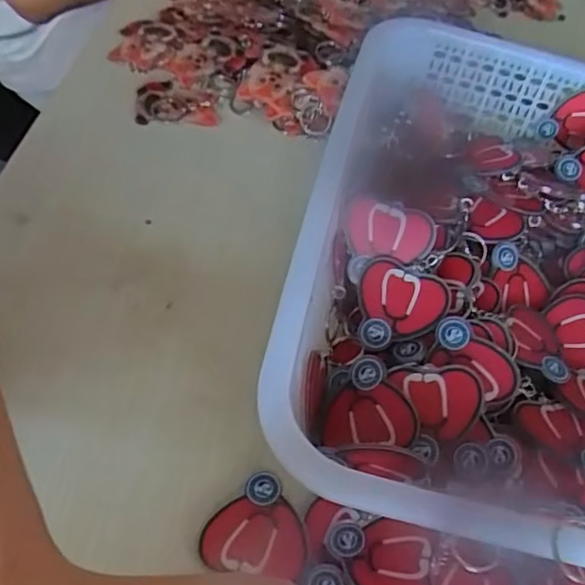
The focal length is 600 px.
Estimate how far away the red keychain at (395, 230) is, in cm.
34.9
